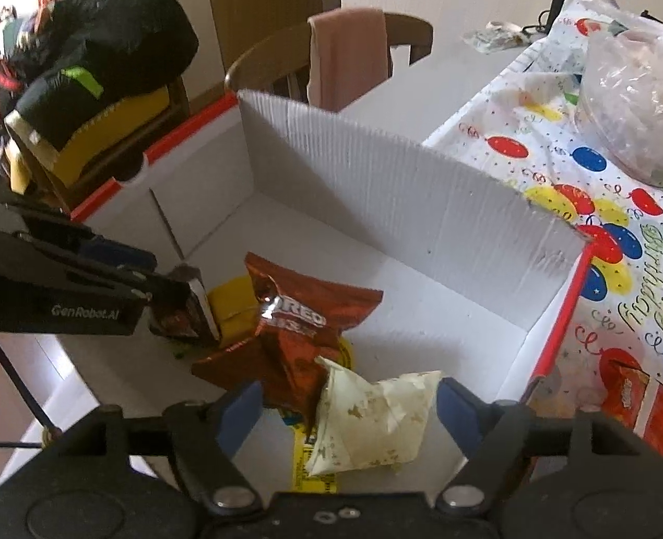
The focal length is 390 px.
- Compute the depth of the spot at pixel [379, 2] in camera coordinates. (in meters) Digits only.
= 0.873
- Pick the nearer of the orange packet at pixel [636, 401] and the spot at pixel [619, 42].
= orange packet at pixel [636, 401]
- Are the camera and the cream pouch at pixel [374, 422] less than 0.09 m apart? Return a boolean.
= False
- Please report the distance between the lens and the spot at pixel [621, 372]. (in meters) Digits only.
= 0.202
